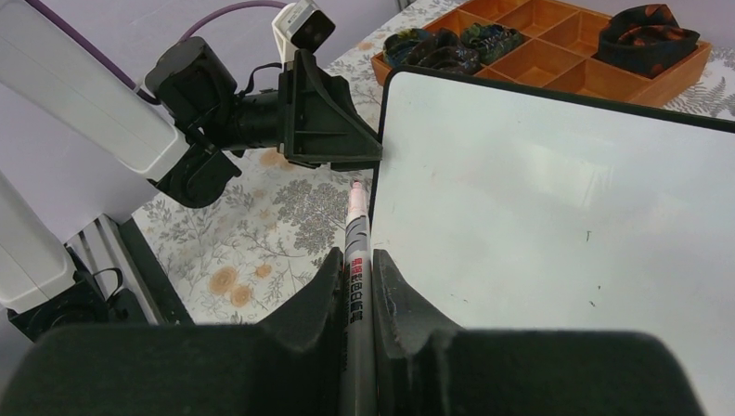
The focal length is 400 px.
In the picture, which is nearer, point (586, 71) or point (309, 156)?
point (309, 156)

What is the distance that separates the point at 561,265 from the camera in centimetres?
27.9

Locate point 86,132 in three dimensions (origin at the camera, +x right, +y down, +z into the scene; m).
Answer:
(-0.229, -0.062, 0.322)

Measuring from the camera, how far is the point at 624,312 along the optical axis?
25.8 cm

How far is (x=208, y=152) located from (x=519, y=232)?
29.5 centimetres

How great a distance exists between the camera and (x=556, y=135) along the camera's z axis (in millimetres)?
261

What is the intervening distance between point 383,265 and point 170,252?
522mm

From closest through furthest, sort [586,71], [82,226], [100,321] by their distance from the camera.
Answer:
[100,321] < [586,71] < [82,226]

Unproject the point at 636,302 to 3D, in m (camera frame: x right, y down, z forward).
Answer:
(0.169, 0.059, 0.252)

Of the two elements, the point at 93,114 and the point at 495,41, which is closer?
the point at 93,114

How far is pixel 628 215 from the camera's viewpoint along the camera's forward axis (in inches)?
9.57

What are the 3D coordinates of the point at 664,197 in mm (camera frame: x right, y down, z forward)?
(169, -6, 228)

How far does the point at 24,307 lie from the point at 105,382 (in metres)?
0.42

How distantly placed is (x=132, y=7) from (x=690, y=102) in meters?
0.74

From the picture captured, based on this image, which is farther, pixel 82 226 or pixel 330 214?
pixel 82 226

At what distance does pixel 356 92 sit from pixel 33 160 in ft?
1.62

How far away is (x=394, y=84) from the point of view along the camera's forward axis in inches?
13.36

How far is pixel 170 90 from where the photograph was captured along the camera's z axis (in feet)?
1.16

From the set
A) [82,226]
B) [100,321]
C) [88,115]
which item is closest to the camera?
[88,115]

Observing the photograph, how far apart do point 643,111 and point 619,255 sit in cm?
8.8

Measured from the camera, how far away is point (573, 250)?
0.27 meters

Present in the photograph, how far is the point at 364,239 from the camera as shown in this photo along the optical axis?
0.16m

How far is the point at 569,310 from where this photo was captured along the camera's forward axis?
0.925 feet
